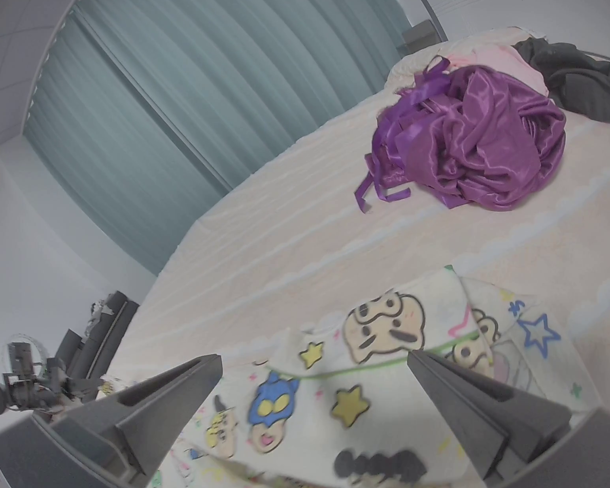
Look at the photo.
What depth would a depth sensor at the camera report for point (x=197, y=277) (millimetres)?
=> 483 mm.
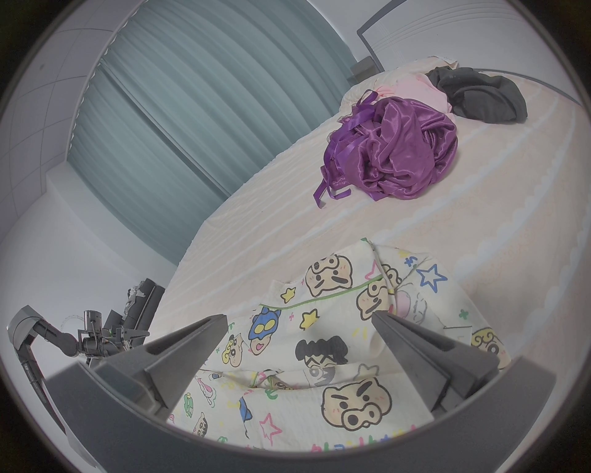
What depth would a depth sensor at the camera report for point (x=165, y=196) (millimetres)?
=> 1445 mm.
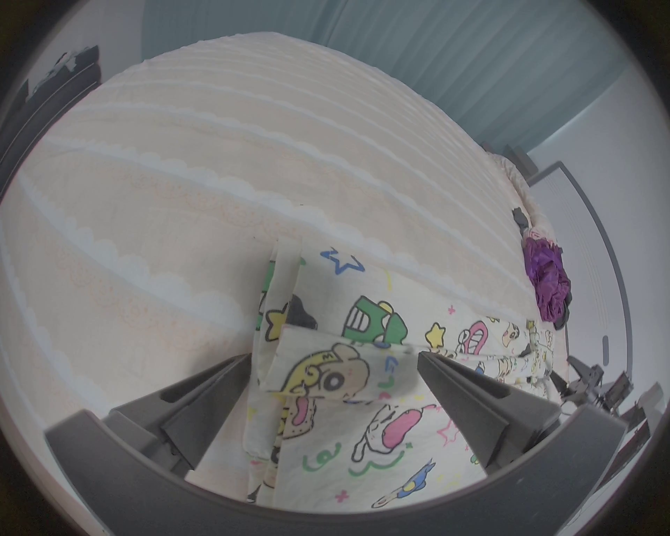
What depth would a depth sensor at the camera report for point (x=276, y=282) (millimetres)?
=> 95 mm.
